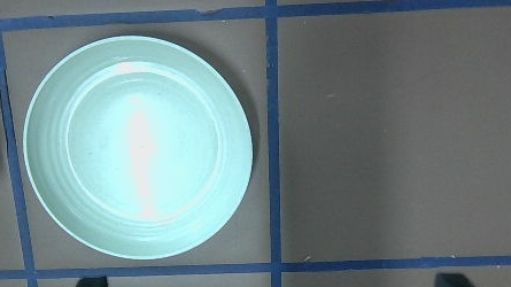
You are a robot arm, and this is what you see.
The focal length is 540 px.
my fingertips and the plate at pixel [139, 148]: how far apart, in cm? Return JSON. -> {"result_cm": 33.6}
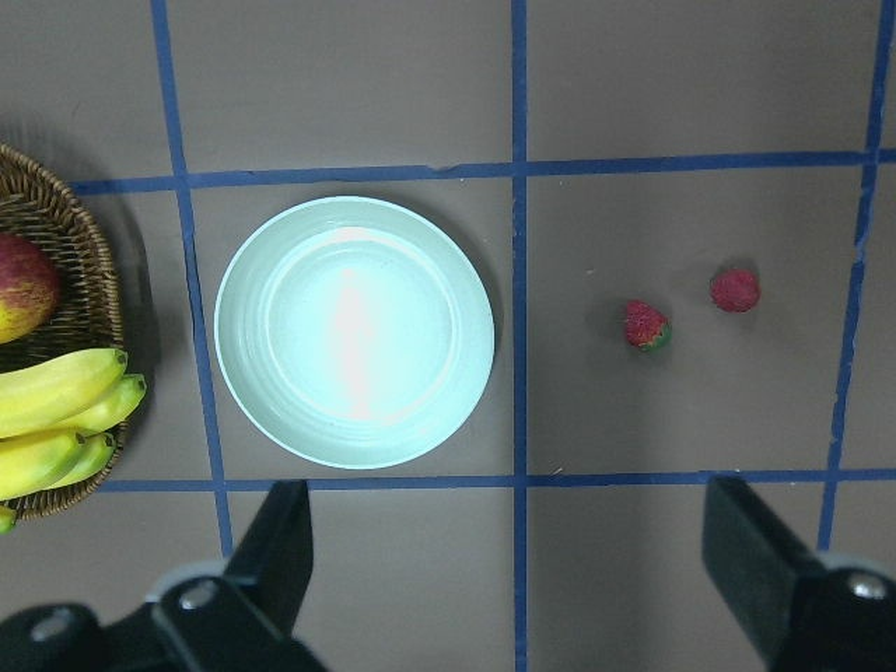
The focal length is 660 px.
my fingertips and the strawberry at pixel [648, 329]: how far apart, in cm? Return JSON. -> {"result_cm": 31.5}
